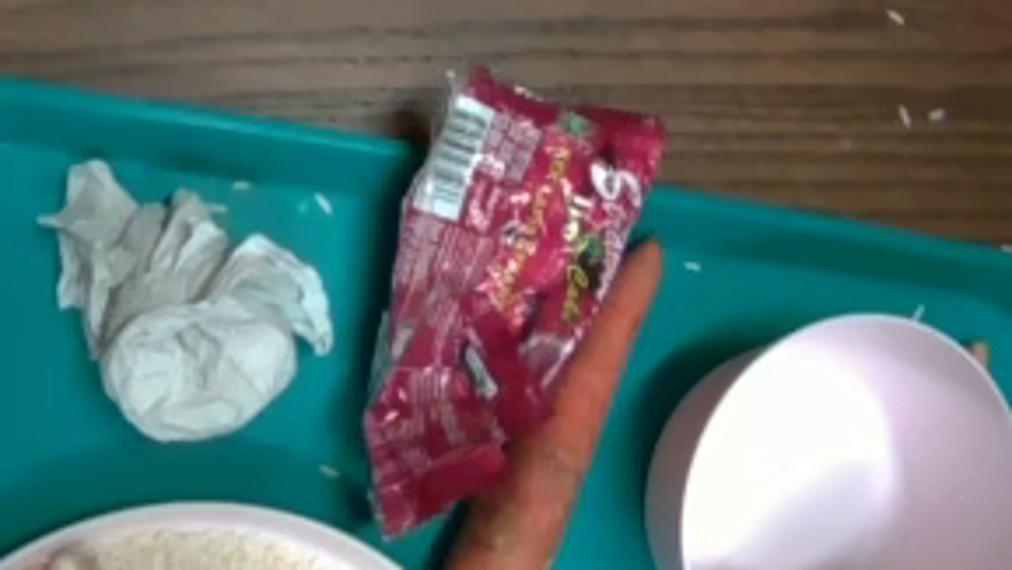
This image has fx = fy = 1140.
Question: Suppose the red crinkled snack wrapper stays put and the white tissue gets nudged away from it. Seen from the camera, does the white tissue slide left or right?
Answer: left

Question: If the red crinkled snack wrapper is dragged toward the white tissue, which side of the red crinkled snack wrapper leads, left or right?
Answer: left

Question: If you read the image row by row starting at the bottom edge, which of the white tissue or the red crinkled snack wrapper comes up first?
Answer: the white tissue

